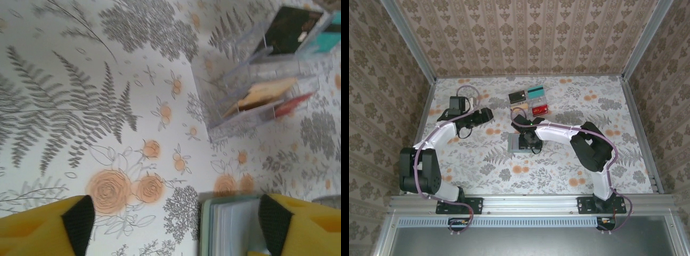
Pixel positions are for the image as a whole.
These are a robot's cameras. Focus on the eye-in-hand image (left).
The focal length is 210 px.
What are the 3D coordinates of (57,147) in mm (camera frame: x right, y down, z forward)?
(-94, 16, 169)

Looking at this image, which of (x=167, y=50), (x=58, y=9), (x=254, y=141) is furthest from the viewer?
(x=254, y=141)

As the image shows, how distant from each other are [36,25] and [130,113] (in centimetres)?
10.7

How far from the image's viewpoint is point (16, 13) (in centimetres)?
16.3

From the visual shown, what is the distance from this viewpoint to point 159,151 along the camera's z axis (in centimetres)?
21.9

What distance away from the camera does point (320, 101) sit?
1.421 ft

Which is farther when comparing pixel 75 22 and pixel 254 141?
pixel 254 141

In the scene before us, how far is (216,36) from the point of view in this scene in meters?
0.283

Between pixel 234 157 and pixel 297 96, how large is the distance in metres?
0.123

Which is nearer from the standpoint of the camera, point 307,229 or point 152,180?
point 307,229

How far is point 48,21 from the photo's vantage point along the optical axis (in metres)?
0.175

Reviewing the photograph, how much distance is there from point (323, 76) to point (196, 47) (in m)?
0.360

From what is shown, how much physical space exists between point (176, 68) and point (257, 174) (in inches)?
7.46

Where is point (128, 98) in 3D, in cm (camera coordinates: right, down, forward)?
(-4.3, -3.0, 20.7)

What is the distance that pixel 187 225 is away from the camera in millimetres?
228

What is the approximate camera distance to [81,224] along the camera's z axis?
83mm

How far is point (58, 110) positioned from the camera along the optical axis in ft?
0.564

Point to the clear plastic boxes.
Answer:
[256,75]
